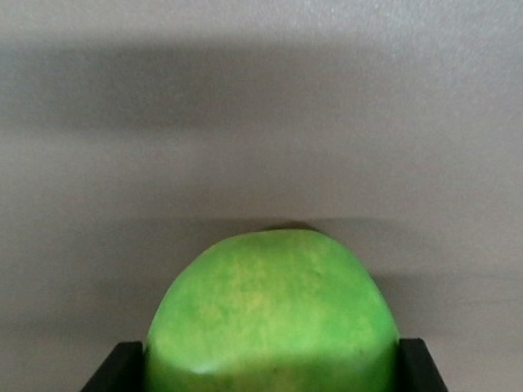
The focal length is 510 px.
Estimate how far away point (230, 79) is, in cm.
16.8
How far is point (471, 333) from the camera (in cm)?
19.0
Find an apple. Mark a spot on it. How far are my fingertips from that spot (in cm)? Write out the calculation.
Where the fingertips would meet: at (271, 355), depth ≈ 16.4 cm
Apple: at (270, 359), depth ≈ 12.6 cm
Ahead = object depth - fingertip depth = 12.6 - 16.4 = -3.8 cm
Right of the fingertips ≈ 0.2 cm
Down from the fingertips ≈ -1.3 cm
Straight-line distance = √(ahead² + right² + down²) = √((-3.8)² + 0.2² + (-1.3)²) = 4.0 cm
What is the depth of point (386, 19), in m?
0.163
